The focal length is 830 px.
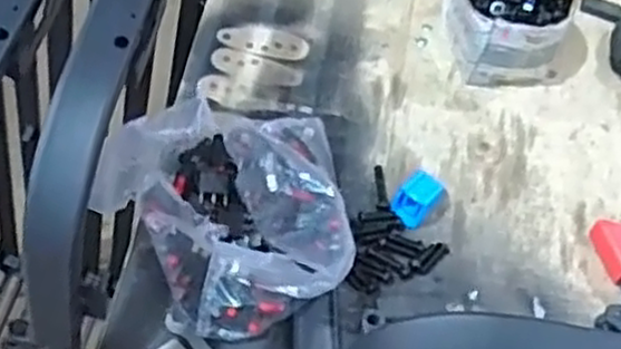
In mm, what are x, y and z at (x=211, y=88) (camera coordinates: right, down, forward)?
(-101, -87, 840)

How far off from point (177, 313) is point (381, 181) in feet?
0.791

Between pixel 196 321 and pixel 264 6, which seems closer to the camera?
pixel 196 321

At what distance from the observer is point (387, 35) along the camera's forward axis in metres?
0.921

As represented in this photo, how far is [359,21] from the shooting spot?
0.926 m

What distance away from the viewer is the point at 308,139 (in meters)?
0.781

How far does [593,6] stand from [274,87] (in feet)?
1.286

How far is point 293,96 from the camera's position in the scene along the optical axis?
0.851m

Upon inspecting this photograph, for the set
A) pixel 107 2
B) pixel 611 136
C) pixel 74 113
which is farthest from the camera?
pixel 611 136

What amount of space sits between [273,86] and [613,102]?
35.9cm

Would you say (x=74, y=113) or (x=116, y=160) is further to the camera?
(x=116, y=160)

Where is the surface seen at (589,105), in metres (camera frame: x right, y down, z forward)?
(0.288, -0.071, 0.907)

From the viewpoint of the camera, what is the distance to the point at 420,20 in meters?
0.945

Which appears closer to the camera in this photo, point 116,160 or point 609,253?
point 116,160

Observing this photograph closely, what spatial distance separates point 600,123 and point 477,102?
0.126 metres

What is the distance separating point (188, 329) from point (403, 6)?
1.523 ft

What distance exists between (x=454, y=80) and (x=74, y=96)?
55.7 cm

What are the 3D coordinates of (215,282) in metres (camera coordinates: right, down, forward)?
(-0.077, 0.088, 0.670)

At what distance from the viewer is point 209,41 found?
879mm

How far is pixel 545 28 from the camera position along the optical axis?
0.843m

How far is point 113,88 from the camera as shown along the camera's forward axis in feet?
1.406

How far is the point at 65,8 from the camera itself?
500mm

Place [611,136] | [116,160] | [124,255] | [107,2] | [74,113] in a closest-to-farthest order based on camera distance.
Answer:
[74,113], [107,2], [116,160], [124,255], [611,136]
